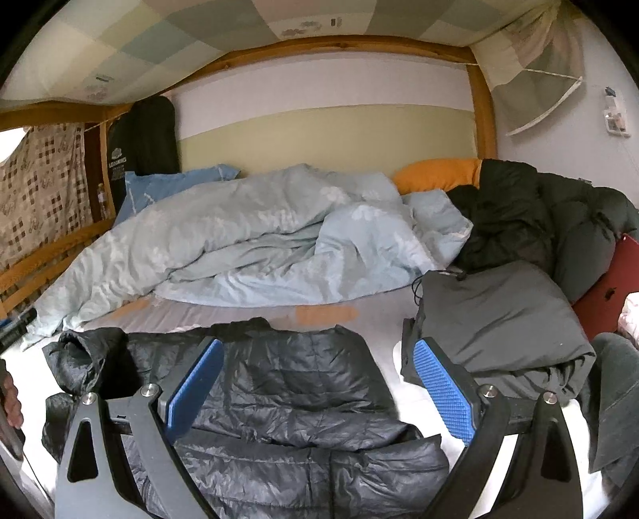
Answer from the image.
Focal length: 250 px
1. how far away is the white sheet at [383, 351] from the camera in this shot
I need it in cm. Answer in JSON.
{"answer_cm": 36.6}
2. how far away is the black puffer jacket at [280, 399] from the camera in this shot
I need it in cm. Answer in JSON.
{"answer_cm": 25.3}
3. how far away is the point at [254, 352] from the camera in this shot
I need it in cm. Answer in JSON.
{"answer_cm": 29.1}
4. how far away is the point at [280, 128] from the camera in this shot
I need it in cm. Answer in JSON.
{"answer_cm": 91.1}
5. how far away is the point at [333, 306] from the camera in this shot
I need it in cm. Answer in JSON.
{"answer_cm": 50.9}
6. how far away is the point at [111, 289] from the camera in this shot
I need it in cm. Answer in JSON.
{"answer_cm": 55.5}
